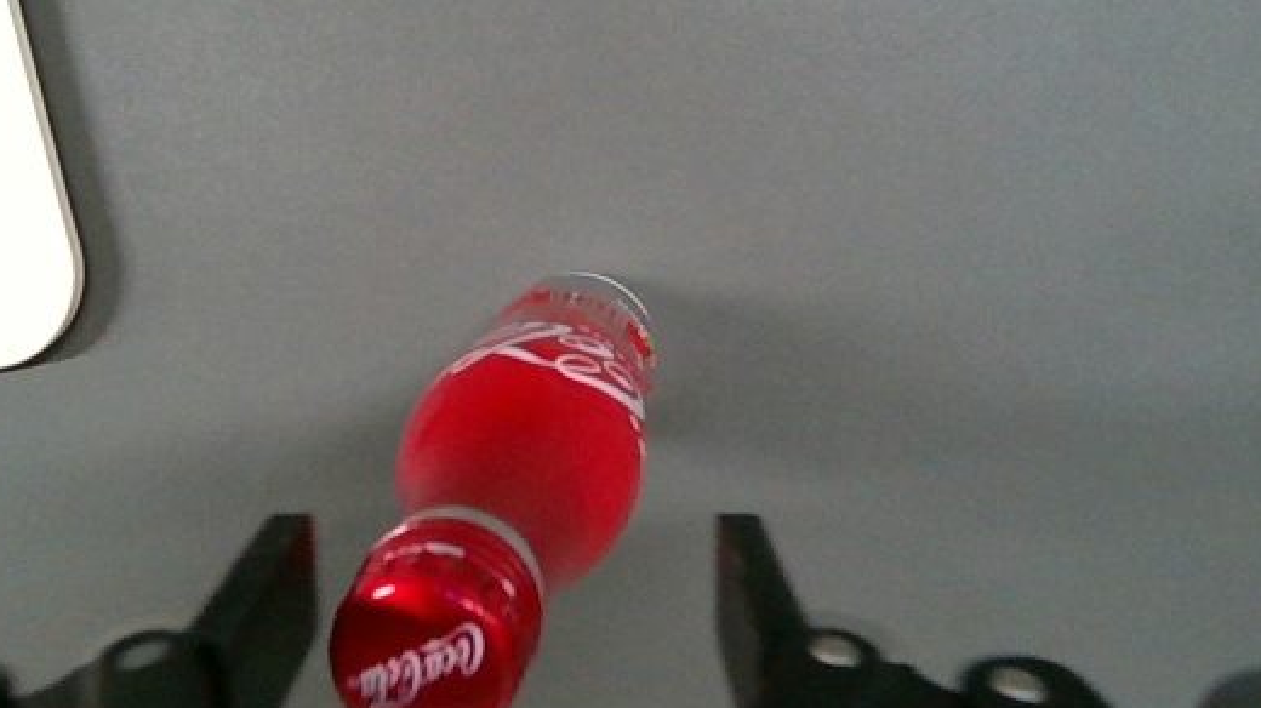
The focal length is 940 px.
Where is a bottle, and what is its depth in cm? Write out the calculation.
Position in the image: (520, 452)
Edges: (397, 460), (597, 560)
Size in pixels = sqrt((597 - 397)**2 + (560 - 460)**2) = 224 px
True size ~ 4.2 cm
Distance from the camera = focal length * true size / size in pixels = 940 * 4.2 / 224 = 17.6 cm
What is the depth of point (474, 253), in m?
0.31
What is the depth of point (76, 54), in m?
0.31
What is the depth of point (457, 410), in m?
0.18
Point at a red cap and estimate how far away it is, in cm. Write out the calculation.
Position in the image: (435, 638)
Edges: (351, 591), (520, 676)
Size in pixels = sqrt((520 - 351)**2 + (676 - 591)**2) = 189 px
True size ~ 2.5 cm
Distance from the camera = focal length * true size / size in pixels = 940 * 2.5 / 189 = 12.4 cm
